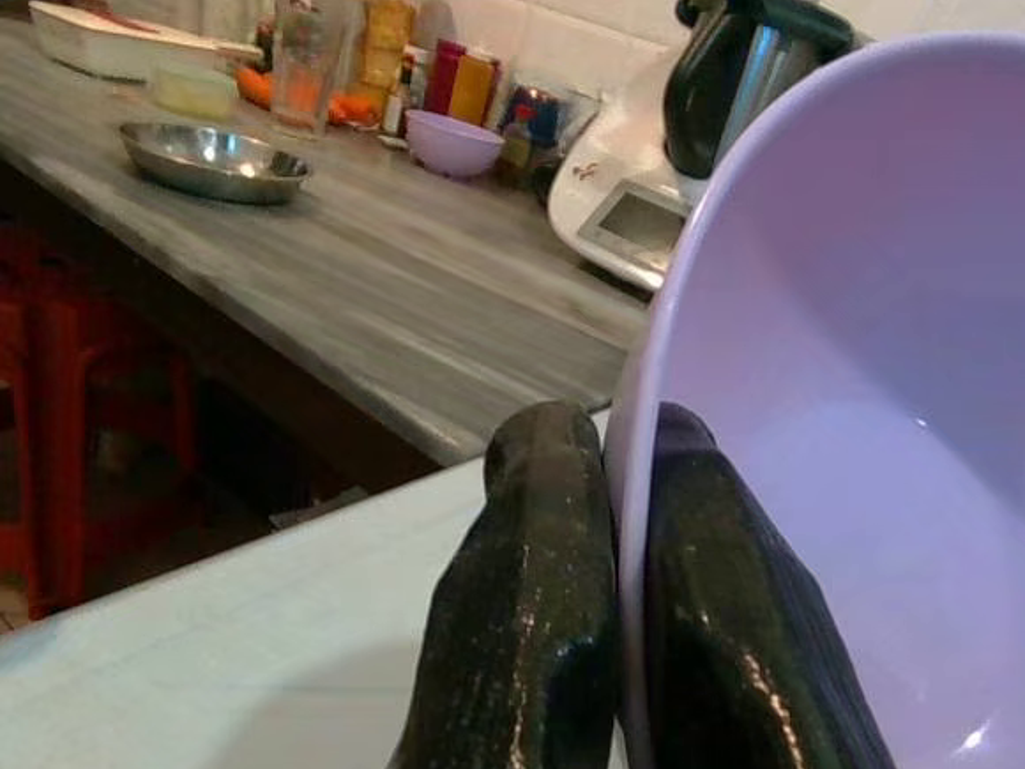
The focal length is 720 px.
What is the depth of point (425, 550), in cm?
28.9
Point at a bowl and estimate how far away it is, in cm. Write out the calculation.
Position in the image: (456, 149)
Edges: (406, 132), (493, 161)
Size in the image = sqrt((493 - 406)**2 + (161 - 132)**2) = 92 px
True size ~ 12.3 cm
Depth = focal length * true size / size in the image = 720 * 12.3 / 92 = 96.3 cm
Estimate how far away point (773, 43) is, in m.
0.688
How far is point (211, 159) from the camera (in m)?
0.667
